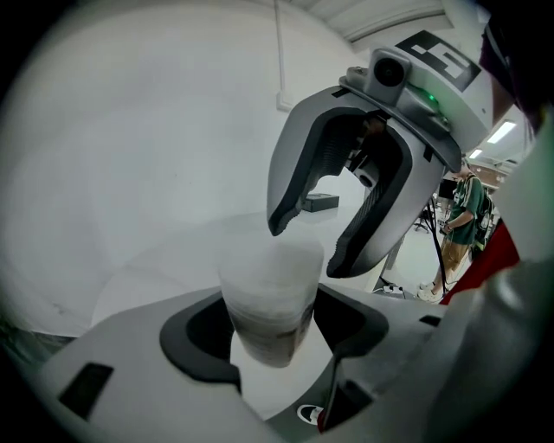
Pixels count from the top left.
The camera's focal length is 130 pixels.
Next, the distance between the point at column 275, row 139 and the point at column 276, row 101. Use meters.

about 0.217 m

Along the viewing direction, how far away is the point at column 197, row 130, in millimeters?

about 427 mm

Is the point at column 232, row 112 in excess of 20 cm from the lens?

yes

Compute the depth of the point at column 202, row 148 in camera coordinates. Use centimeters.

about 45.9 cm

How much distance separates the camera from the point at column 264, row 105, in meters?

about 0.527 m

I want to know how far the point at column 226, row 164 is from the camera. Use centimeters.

about 53.1 cm

